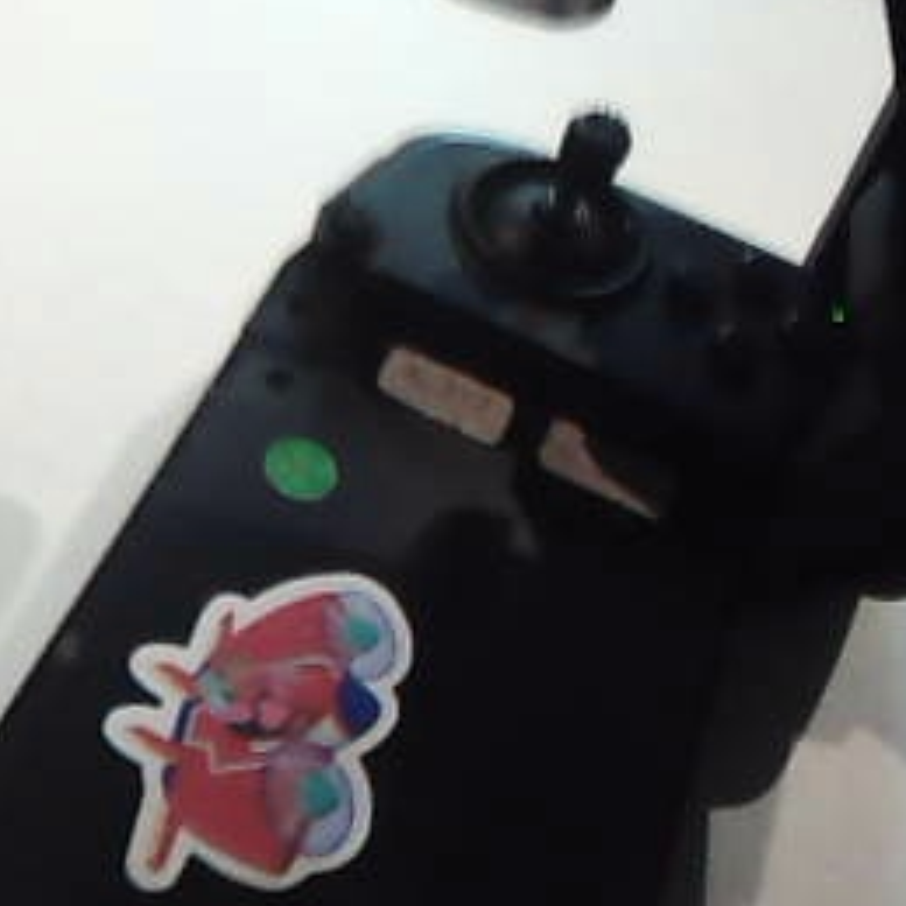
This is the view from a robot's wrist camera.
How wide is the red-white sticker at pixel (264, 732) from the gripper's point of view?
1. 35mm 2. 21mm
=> 1
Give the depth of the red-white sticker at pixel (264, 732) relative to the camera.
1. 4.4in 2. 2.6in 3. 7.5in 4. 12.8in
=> 3
